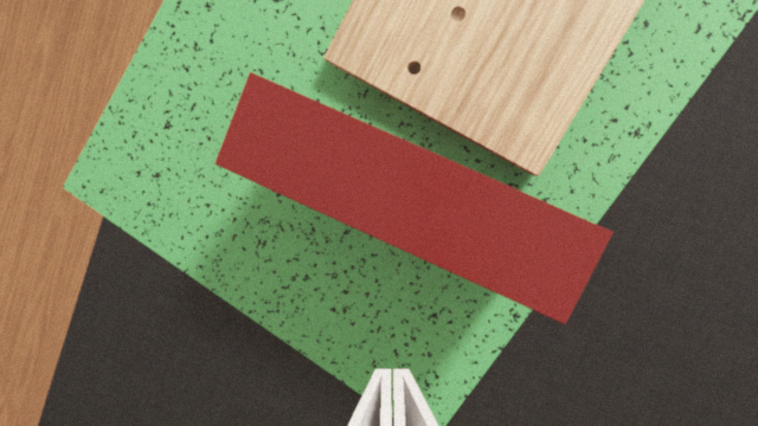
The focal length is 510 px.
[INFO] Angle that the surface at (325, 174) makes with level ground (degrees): 0
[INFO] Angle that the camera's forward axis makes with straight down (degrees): 9
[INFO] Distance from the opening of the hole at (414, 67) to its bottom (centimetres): 1.8
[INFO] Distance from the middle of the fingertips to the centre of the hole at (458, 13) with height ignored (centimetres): 16.7
